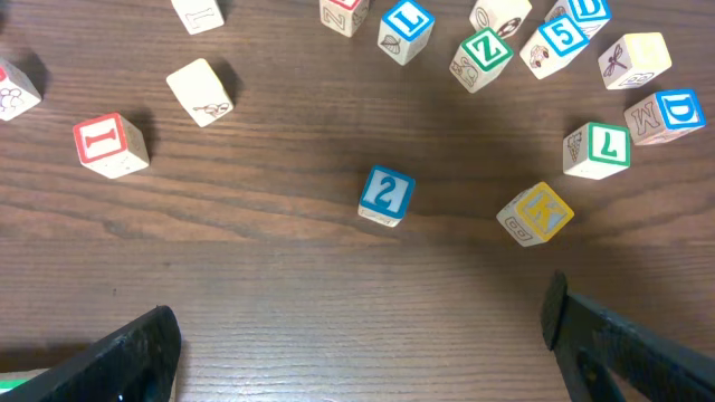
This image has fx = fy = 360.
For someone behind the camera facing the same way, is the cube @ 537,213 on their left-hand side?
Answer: No.
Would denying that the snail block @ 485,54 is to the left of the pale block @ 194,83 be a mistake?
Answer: No.
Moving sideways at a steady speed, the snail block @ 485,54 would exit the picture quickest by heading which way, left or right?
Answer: Right.
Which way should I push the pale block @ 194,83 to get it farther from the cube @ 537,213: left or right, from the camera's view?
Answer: Left.
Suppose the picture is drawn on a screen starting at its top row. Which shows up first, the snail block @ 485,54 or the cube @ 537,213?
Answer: The snail block.
